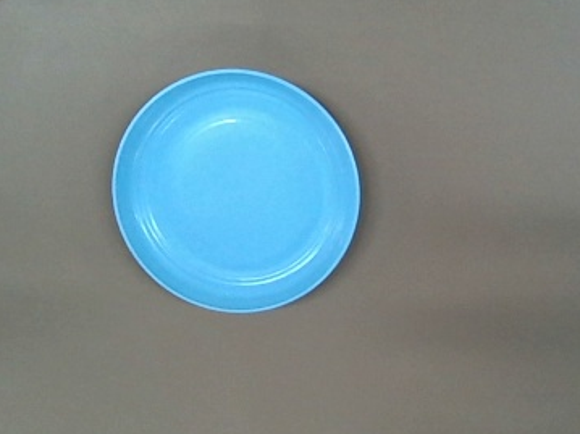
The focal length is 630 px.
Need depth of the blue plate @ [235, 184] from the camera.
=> roughly 52 cm
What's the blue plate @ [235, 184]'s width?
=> roughly 20 cm
